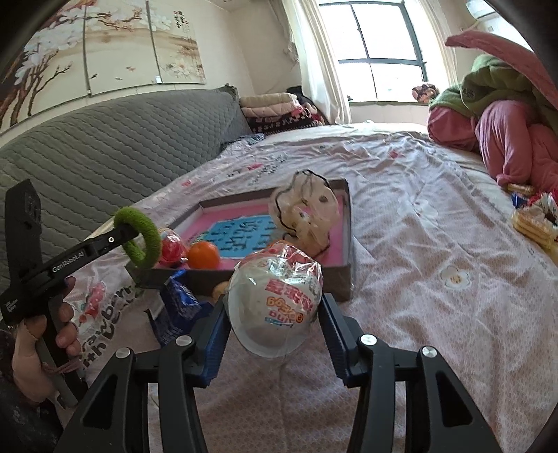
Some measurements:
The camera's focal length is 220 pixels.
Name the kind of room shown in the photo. A bedroom
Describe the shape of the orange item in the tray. Round, like a ball
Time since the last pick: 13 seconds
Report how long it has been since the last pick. It has been 13 seconds since the last pick.
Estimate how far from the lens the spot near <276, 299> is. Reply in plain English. Close to 9.2 cm.
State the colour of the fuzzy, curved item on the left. Green
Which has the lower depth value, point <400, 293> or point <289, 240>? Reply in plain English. The nearer one is point <400, 293>.
